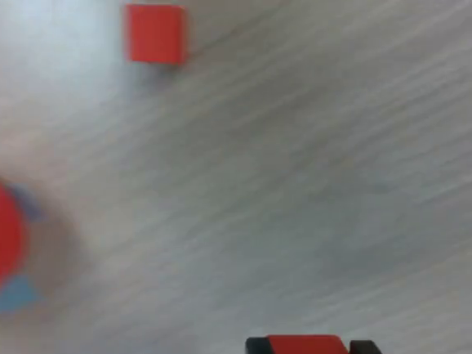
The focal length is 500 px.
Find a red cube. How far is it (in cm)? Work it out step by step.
Pixel: (157, 28)
Opposite edges: (126, 33), (185, 35)
Apparent span = sqrt((185 - 126)^2 + (35 - 33)^2) = 59 px
Physical span ≈ 2.7 cm
Depth = focal length * physical span / apparent span = 500 * 2.7 / 59 = 22.9 cm
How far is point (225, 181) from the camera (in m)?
0.279
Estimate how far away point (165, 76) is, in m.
0.264
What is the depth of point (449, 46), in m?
0.249
